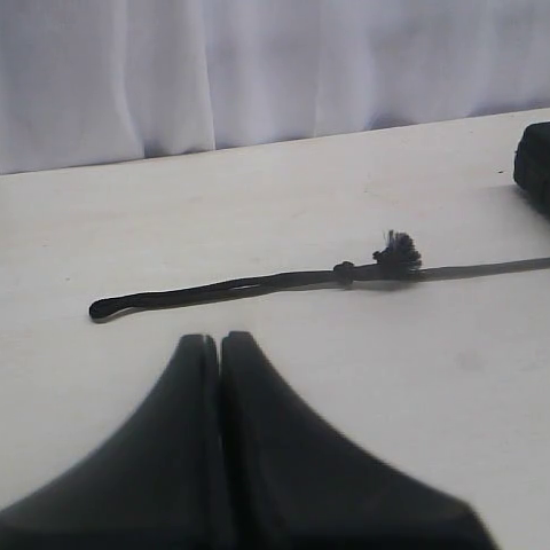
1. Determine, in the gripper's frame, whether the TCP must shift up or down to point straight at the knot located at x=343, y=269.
down
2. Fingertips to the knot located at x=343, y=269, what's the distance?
351 millimetres
